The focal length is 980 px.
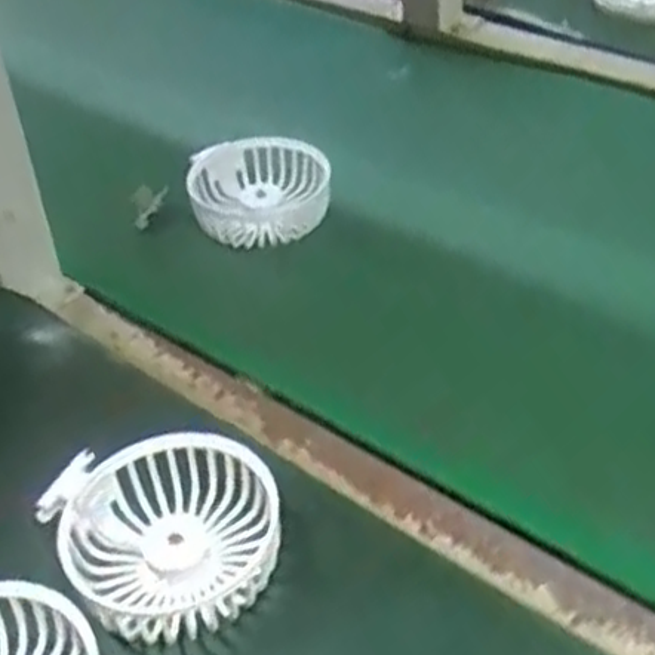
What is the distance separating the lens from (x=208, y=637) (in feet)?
1.302

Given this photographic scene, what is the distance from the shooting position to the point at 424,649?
39.0 centimetres

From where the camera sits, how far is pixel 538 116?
717 millimetres

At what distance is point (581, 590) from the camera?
1.346ft

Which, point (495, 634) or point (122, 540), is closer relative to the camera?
point (495, 634)

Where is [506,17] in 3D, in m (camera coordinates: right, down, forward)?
(0.152, -0.264, 0.816)

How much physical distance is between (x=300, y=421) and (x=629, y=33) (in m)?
0.508

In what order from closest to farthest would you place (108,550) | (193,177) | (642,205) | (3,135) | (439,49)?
1. (108,550)
2. (3,135)
3. (193,177)
4. (642,205)
5. (439,49)

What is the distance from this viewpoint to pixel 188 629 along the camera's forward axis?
1.302 feet

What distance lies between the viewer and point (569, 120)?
27.93 inches

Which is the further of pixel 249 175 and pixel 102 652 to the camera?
pixel 249 175

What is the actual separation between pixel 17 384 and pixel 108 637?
157 millimetres

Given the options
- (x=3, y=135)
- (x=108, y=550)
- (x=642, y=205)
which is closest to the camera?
(x=108, y=550)

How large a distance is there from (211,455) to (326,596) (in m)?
0.079

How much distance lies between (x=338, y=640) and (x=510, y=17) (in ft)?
1.942

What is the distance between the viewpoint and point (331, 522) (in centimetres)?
43.2

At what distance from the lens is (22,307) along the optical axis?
1.755 feet

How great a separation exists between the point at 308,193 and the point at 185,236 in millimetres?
83

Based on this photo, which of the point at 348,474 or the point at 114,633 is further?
the point at 348,474

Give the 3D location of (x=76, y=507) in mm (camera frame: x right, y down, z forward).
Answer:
(-107, 76, 423)

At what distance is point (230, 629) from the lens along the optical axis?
15.68 inches

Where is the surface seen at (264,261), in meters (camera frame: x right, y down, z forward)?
(-0.039, -0.041, 0.608)
